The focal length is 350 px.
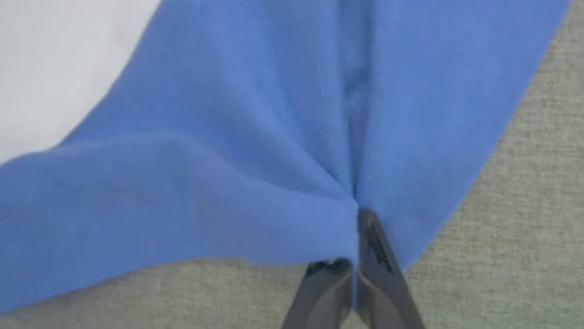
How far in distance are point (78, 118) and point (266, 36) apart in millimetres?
73

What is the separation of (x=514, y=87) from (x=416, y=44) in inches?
1.19

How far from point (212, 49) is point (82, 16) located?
58 mm

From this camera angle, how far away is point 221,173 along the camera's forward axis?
10.9 cm

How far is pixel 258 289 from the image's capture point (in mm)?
115

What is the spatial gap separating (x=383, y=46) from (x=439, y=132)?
0.03 meters

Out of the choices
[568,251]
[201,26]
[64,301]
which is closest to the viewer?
[568,251]

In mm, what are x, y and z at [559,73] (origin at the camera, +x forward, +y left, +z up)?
(90, -74, 25)

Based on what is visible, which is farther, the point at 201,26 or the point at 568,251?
the point at 201,26

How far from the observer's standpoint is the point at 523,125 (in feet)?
0.30

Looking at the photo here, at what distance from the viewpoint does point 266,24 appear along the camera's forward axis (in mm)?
111

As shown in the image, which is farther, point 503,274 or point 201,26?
point 201,26

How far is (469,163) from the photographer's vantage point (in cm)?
9.5

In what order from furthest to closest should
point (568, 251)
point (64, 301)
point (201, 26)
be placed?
point (64, 301)
point (201, 26)
point (568, 251)

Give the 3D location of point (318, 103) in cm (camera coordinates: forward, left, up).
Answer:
(10.4, -0.8, 1.7)

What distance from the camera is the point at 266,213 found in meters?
0.10

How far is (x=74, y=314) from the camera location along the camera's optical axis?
0.14m

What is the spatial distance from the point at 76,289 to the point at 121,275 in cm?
2.0

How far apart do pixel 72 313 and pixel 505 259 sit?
0.15m

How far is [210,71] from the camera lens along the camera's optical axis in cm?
11.3

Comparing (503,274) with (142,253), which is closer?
(503,274)

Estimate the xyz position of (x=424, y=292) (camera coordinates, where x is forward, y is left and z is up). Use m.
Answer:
(0.095, -0.038, -0.037)

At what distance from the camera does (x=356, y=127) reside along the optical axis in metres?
0.10
